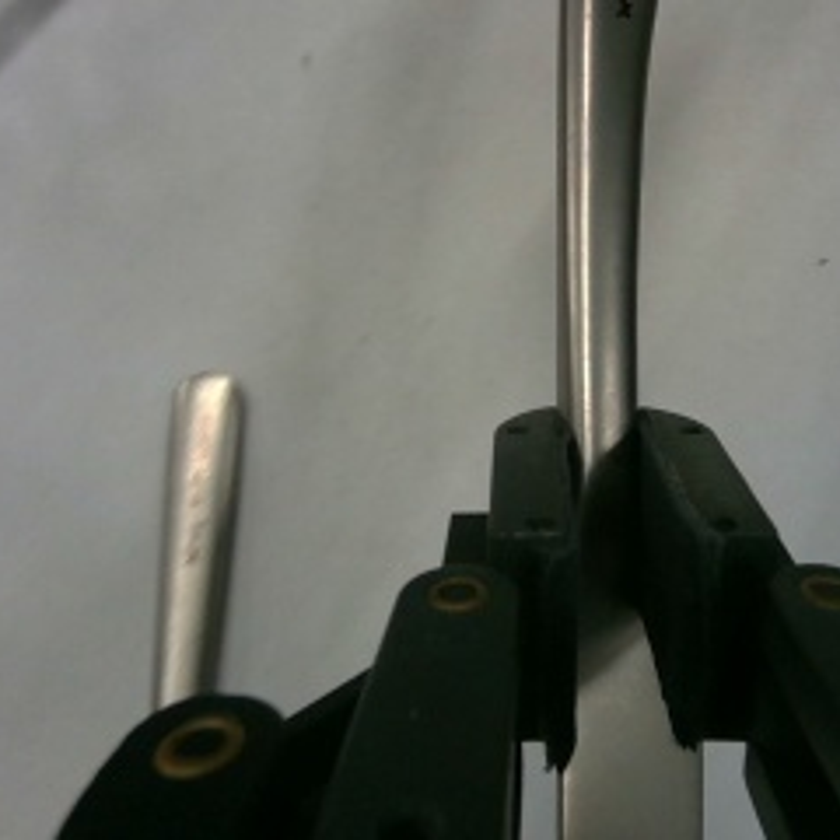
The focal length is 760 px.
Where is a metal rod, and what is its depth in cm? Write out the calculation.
Location: (208, 397)
Edge pixels: (167, 539), (230, 543)
Size in pixels = sqrt((230 - 167)**2 + (543 - 539)**2) = 63 px
True size ~ 1.2 cm
Distance from the camera = focal length * true size / size in pixels = 760 * 1.2 / 63 = 14.5 cm
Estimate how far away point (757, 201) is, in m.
0.191
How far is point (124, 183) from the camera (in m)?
0.161
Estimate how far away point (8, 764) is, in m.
0.136
